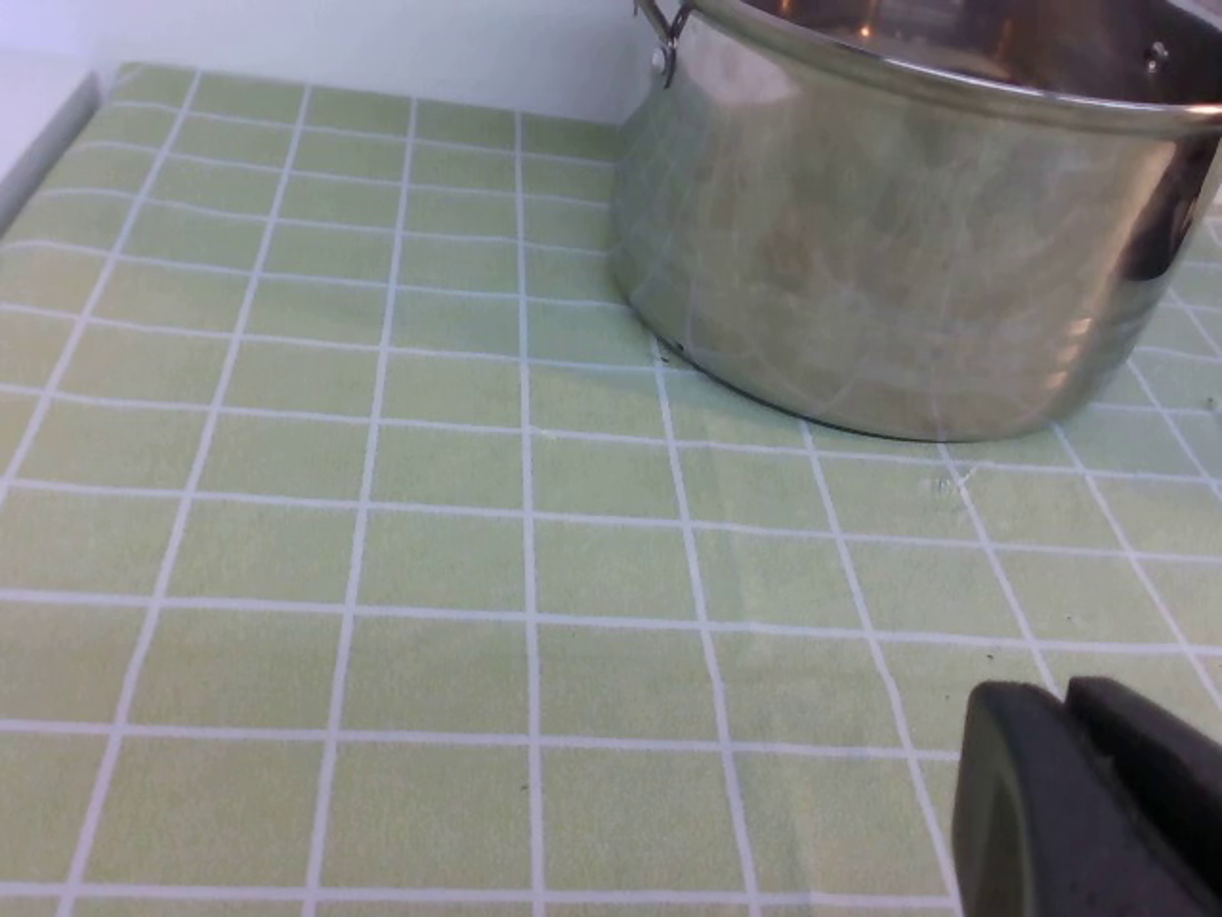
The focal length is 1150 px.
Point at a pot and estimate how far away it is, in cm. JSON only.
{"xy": [905, 218], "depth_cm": 34.7}
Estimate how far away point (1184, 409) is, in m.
0.455
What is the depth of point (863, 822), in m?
0.281
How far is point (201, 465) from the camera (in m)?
0.346
